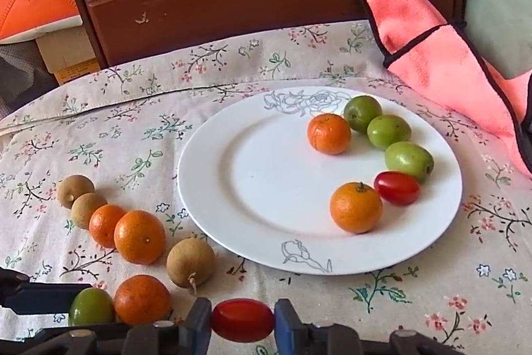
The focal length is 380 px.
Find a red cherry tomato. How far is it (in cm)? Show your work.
Position in the image: (242, 321)
Edges: (242, 298), (242, 343)
Size in pixels = 343 - 298 = 45 px
True size ~ 1.6 cm
Depth = focal length * true size / size in pixels = 380 * 1.6 / 45 = 13.5 cm
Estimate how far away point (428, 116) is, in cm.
31.1
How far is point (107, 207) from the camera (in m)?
0.247
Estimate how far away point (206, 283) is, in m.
0.223
